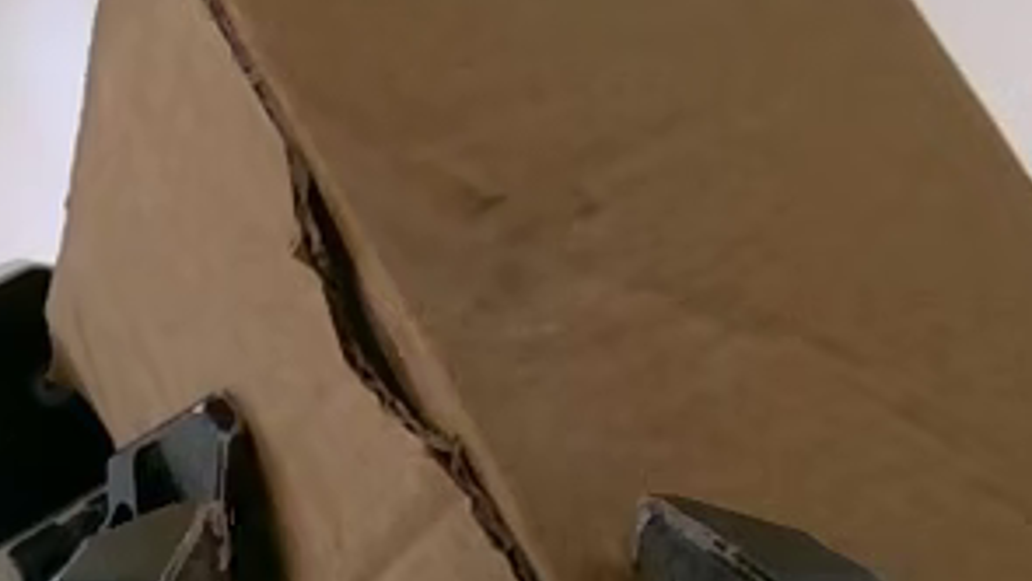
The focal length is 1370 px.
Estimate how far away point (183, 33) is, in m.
0.12
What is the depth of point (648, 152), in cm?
12.0
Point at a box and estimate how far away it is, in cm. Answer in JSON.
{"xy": [694, 222], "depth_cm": 11.8}
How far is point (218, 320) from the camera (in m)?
0.14
